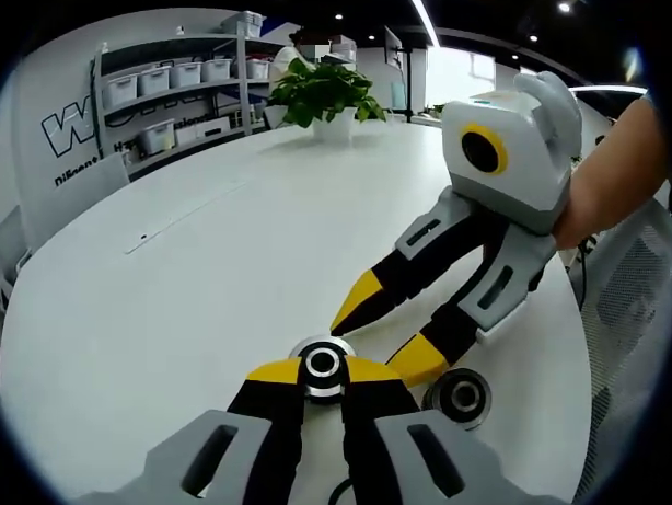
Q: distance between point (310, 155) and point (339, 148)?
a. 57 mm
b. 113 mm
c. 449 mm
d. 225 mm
b
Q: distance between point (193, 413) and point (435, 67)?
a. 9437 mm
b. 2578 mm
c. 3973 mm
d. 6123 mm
d
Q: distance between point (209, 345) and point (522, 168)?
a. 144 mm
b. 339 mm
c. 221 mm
c
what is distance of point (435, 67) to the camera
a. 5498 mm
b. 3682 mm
b
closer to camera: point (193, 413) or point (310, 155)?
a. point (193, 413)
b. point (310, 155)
a
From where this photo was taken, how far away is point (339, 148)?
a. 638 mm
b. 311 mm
a
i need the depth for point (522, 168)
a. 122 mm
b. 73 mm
b
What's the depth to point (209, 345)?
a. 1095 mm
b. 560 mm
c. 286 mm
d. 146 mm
d
